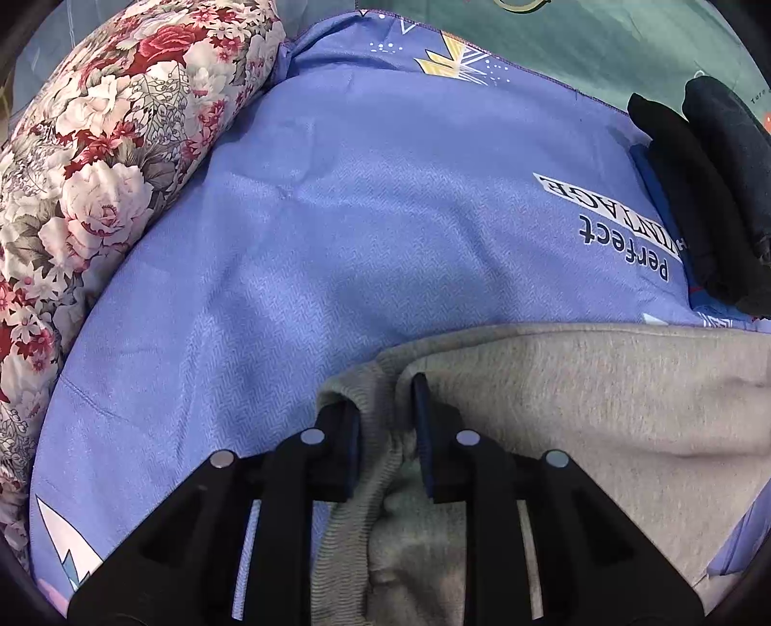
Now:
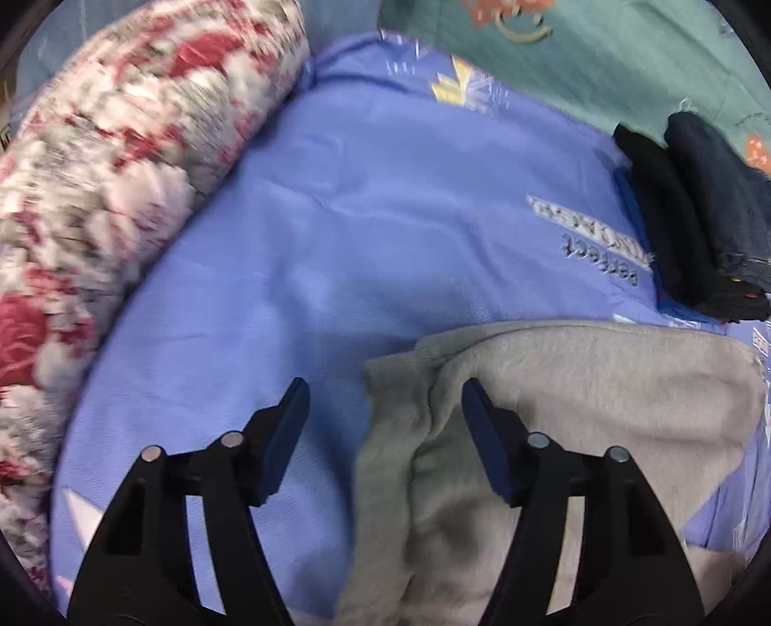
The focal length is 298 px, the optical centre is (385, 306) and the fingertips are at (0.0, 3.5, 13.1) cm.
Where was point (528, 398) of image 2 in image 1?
[524, 421]
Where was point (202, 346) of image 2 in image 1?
[155, 359]
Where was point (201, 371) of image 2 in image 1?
[151, 387]
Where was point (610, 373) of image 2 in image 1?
[637, 387]
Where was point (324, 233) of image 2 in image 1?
[287, 227]
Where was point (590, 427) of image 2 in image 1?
[609, 456]
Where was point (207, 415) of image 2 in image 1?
[156, 436]
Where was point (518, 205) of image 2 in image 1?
[523, 184]
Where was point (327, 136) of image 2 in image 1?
[302, 122]
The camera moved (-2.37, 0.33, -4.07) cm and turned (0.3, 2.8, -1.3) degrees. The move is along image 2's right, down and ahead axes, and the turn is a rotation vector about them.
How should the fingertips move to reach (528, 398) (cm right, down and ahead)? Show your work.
Same point in image 1: (524, 421)
Lens distortion: too large to triangulate
Depth ≈ 15.7 cm
Right of the camera ≈ 8.6 cm
Down from the camera ≈ 5.5 cm
From the fingertips = (right, down, depth) − fingertips = (8.6, 5.5, 15.7) − (0.0, 3.5, 13.1) = (8.6, 2.0, 2.6) cm
Between the fingers? no
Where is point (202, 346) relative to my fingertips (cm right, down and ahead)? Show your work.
Same point in image 1: (155, 359)
Lens distortion: too large to triangulate
Depth ≈ 16.6 cm
Right of the camera ≈ -12.0 cm
Down from the camera ≈ 2.6 cm
From the fingertips = (right, down, depth) − fingertips = (-12.0, 2.6, 16.6) − (0.0, 3.5, 13.1) = (-12.0, -0.9, 3.5) cm
Between the fingers? no
